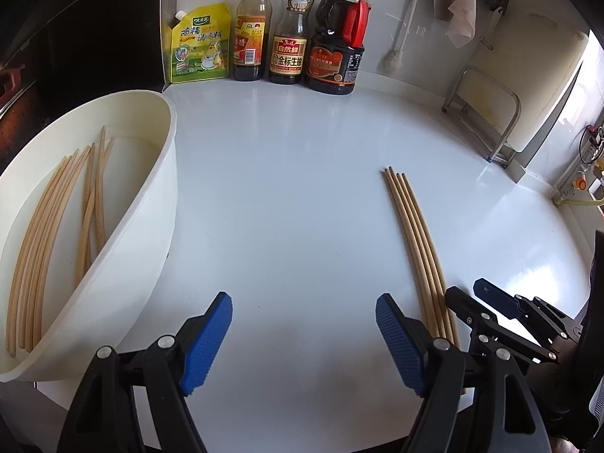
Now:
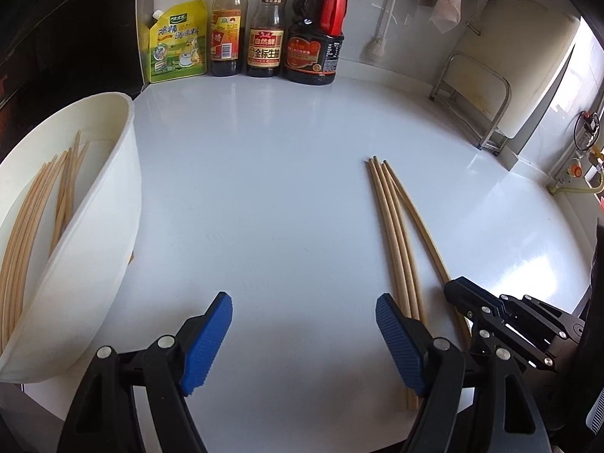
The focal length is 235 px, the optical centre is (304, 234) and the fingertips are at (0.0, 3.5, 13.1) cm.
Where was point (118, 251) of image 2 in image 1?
[158, 248]
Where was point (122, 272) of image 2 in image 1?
[160, 269]
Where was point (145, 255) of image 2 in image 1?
[178, 253]
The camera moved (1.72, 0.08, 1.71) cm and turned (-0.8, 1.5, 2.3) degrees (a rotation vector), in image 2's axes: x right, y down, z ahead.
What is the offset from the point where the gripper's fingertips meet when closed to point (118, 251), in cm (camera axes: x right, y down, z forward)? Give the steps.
Match in image 1: (158, 248)
Lens distortion: too large to triangulate
Estimated depth ≈ 11.1 cm
Right of the camera ≈ -11.5 cm
Down from the camera ≈ 1.0 cm
Offset = (right, down, depth) − fingertips = (-11.5, 1.0, 11.1) − (0.0, 3.5, 13.1) = (-11.5, -2.5, -2.0) cm
Between the fingers? no
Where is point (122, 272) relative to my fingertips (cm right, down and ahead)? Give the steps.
Match in image 1: (160, 269)
Lens distortion: too large to triangulate
Estimated depth ≈ 12.2 cm
Right of the camera ≈ -12.3 cm
Down from the camera ≈ 2.5 cm
Offset = (right, down, depth) − fingertips = (-12.3, 2.5, 12.2) − (0.0, 3.5, 13.1) = (-12.3, -1.0, -0.9) cm
Between the fingers? no
